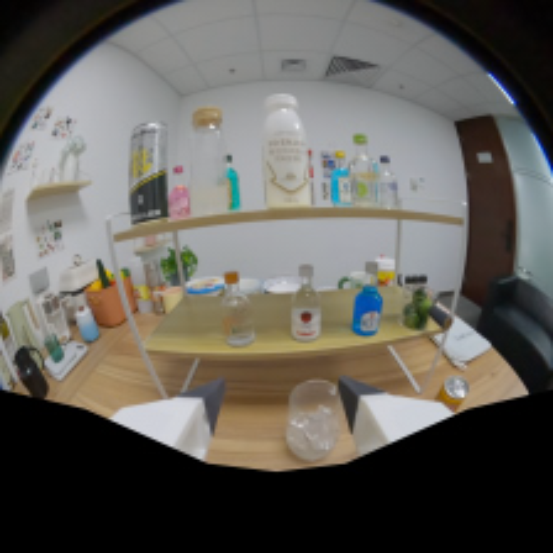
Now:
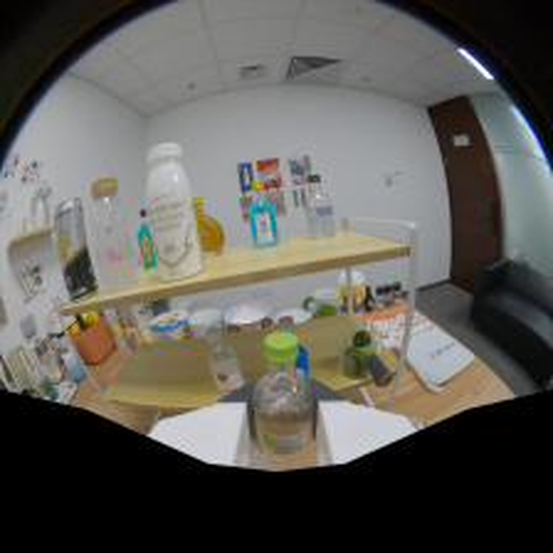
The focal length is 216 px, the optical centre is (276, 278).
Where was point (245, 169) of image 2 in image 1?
hidden
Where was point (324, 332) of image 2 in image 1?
hidden
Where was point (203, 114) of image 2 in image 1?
[241, 99]
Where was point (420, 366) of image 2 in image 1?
[448, 346]
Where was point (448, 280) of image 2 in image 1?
[459, 290]
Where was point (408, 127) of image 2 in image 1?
[436, 137]
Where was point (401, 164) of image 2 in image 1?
[427, 171]
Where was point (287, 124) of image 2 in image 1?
[323, 119]
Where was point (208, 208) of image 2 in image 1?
hidden
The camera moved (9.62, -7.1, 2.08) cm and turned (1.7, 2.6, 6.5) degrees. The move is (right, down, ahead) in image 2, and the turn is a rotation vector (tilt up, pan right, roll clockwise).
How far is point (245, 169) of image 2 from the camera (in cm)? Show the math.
In image 1: hidden, so can't triangulate
Depth ≈ 179.5 cm
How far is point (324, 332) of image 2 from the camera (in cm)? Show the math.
In image 1: hidden, so can't triangulate
Depth ≈ 37.7 cm
